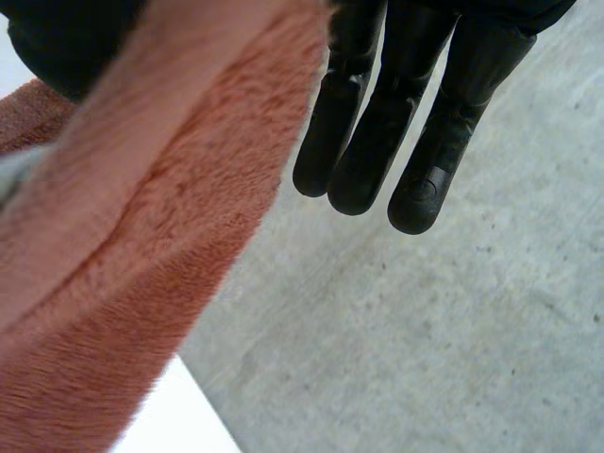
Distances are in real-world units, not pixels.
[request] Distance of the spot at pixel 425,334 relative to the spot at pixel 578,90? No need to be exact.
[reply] 54 centimeters
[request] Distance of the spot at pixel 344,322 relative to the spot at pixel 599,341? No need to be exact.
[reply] 40 centimeters
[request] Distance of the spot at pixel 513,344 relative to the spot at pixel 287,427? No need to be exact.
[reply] 41 centimeters
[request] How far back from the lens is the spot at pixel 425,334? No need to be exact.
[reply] 64 centimeters
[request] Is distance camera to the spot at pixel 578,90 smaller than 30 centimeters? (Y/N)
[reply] N
